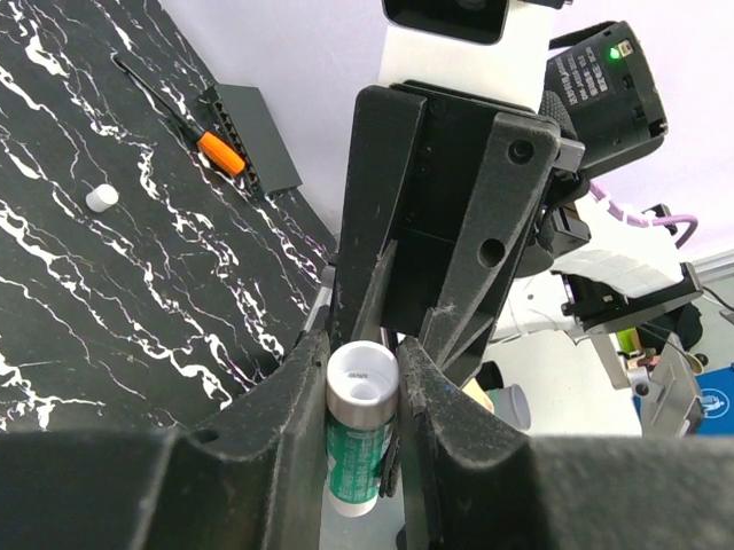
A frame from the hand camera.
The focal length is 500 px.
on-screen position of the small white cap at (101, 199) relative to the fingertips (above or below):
above
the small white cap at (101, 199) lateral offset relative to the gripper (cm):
left by 25
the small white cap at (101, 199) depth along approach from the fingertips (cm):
27
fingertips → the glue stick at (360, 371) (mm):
22
